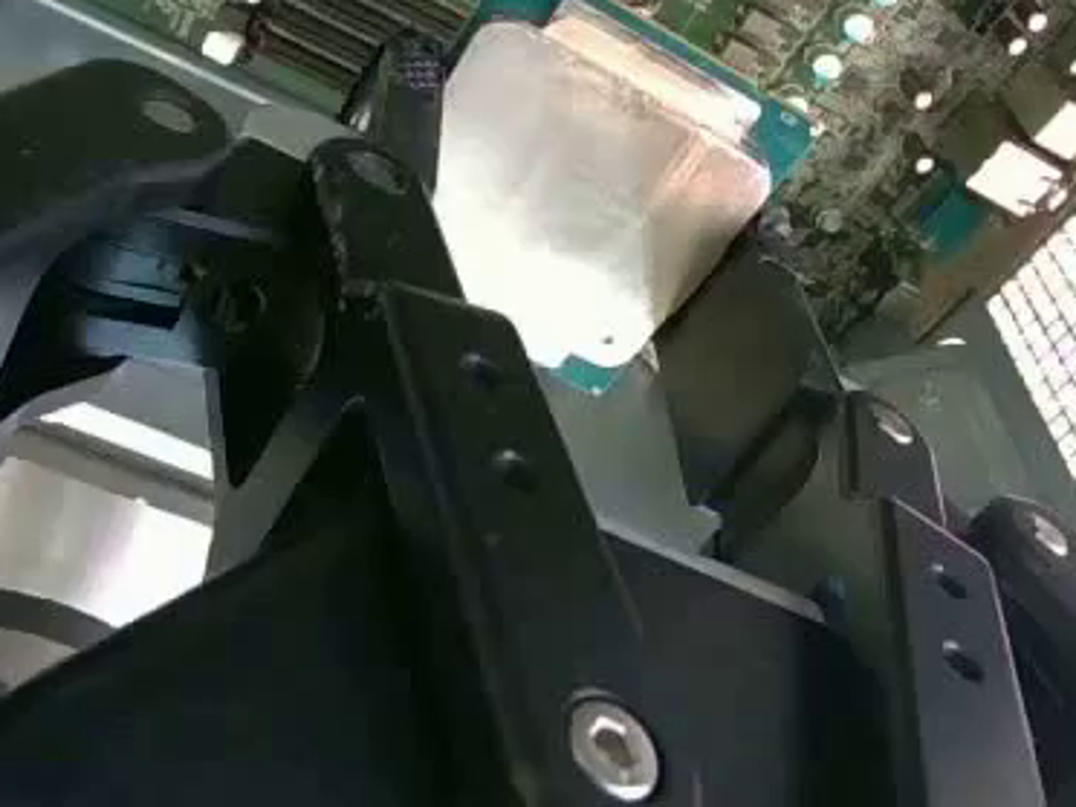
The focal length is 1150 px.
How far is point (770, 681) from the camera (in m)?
0.082
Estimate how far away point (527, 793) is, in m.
0.058
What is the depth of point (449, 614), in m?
0.068
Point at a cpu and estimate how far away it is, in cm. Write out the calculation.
Pixel: (620, 151)
Endpoints: (443, 87), (711, 269)
Size in pixels = √((711 − 443)² + (269 − 87)²) = 324 px
Actual size ≈ 4.1 cm
Distance = focal length × actual size / size in pixels = 1150 × 4.1 / 324 = 14.6 cm
